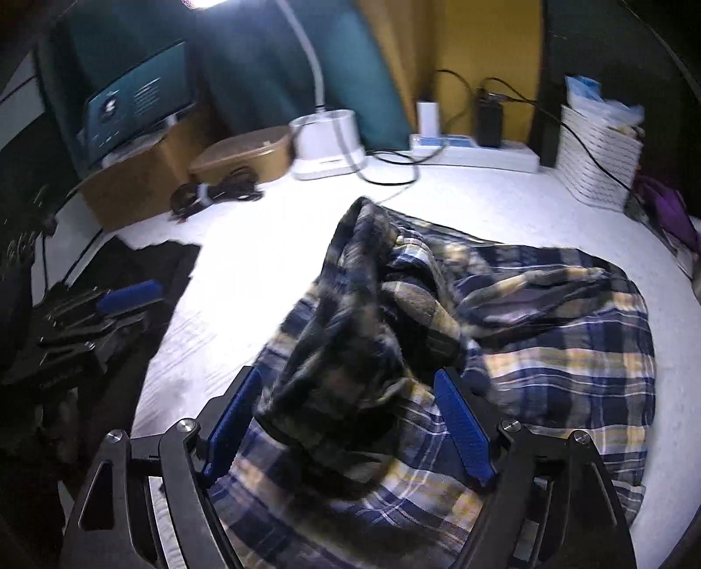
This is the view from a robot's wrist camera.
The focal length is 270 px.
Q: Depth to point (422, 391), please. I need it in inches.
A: 5.2
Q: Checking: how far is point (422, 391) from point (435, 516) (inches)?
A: 2.7
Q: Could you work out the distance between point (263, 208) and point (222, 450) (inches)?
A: 11.7
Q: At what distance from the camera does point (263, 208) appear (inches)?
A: 12.2
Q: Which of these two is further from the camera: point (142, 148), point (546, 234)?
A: point (142, 148)
